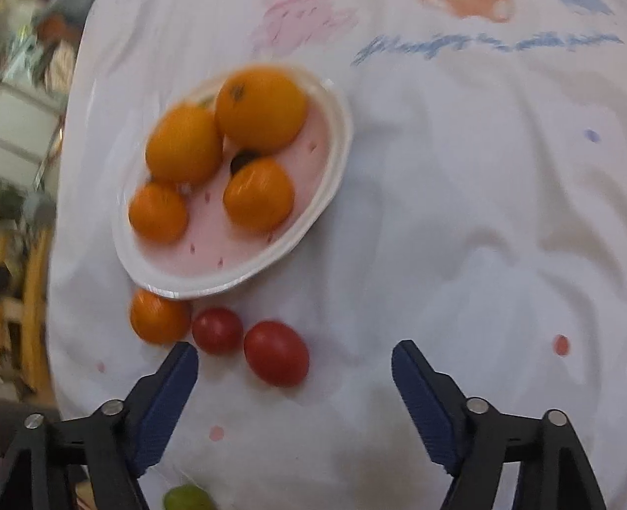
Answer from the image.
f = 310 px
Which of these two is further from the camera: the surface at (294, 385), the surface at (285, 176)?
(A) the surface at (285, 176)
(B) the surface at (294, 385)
(A)
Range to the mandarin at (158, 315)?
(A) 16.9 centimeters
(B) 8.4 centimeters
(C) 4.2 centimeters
(A)
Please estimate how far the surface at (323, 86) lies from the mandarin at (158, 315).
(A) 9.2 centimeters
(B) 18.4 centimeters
(B)
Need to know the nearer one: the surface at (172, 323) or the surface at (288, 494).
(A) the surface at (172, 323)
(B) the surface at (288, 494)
(B)
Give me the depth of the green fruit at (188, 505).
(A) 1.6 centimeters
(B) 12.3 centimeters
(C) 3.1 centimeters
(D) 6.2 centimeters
(B)
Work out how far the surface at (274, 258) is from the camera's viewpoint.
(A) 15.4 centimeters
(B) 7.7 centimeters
(A)
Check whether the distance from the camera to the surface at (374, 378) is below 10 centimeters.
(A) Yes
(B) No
(B)
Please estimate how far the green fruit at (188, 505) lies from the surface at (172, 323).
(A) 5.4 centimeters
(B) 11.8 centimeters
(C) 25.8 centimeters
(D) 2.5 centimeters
(B)
